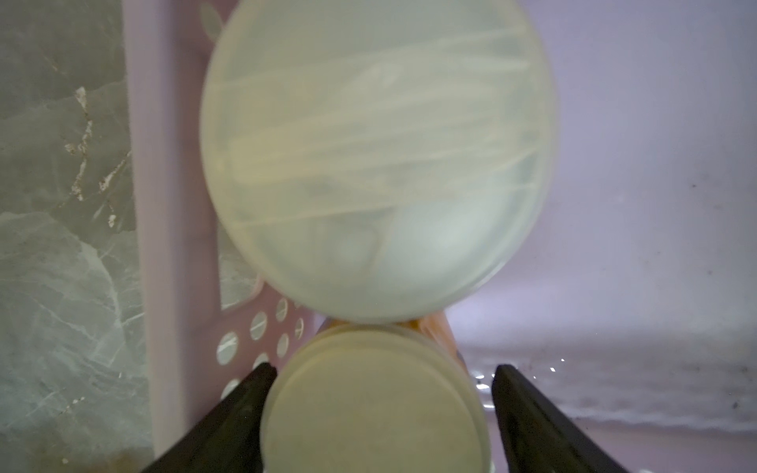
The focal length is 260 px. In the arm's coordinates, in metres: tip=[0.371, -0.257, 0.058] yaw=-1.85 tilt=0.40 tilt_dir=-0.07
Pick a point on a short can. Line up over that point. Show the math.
Short can: at (374, 409)
Spot straight below the gripper: (380, 378)
Gap right in the image ≈ 0.001 m
Gap up in the image ≈ 0.009 m (as if seen from straight overhead; perspective puts the point's pixel below the landing spot)
Image right, in the arm's axes = (cos(yaw), sin(yaw)) = (cos(-1.85), sin(-1.85)) = (-0.276, -0.961)
Image up, in the arm's axes = (-sin(yaw), cos(yaw)) = (0.961, -0.276)
Move = gap right · image right + gap up · image up = 0.001 · (-0.276, -0.961) + 0.009 · (0.961, -0.276) = (0.008, -0.003) m
Goal = tip + move = (0.371, -0.257) + (0.008, -0.003) = (0.379, -0.260) m
Distance to move = √(0.008² + (-0.003)²) = 0.009 m
Lined up before the move (within 0.02 m)? 0.009 < 0.02, so yes
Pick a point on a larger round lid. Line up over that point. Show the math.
Larger round lid: at (376, 160)
Spot straight below the gripper: (380, 378)
Gap right in the image ≈ 0.002 m
Gap up in the image ≈ 0.066 m
Image right, in the arm's axes = (cos(yaw), sin(yaw)) = (cos(-1.85), sin(-1.85)) = (-0.276, -0.961)
Image up, in the arm's axes = (-sin(yaw), cos(yaw)) = (0.961, -0.276)
Move = gap right · image right + gap up · image up = 0.002 · (-0.276, -0.961) + 0.066 · (0.961, -0.276) = (0.063, -0.020) m
Goal = tip + move = (0.371, -0.257) + (0.063, -0.020) = (0.434, -0.277) m
Distance to move = √(0.063² + (-0.020)²) = 0.066 m
Lined up before the move (within 0.02 m)? 0.066 ≥ 0.02, so no
